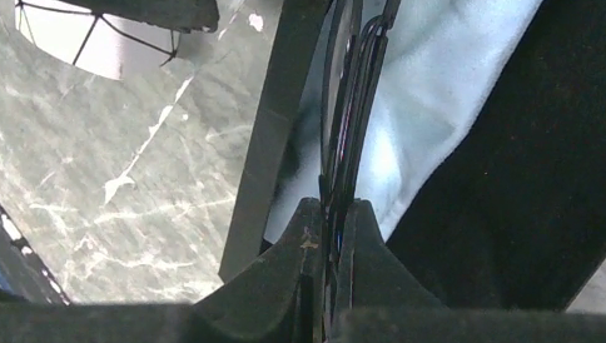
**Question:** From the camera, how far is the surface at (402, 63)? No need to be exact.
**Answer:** That's 15 centimeters.

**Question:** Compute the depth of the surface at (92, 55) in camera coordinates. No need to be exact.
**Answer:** That's 20 centimeters.

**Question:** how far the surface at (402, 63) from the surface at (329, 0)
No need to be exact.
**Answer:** It comes to 3 centimeters.

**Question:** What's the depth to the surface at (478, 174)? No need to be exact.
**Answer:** 16 centimeters from the camera.

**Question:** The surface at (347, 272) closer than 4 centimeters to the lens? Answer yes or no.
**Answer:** no

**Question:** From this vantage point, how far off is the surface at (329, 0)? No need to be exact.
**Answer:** Depth: 14 centimeters.

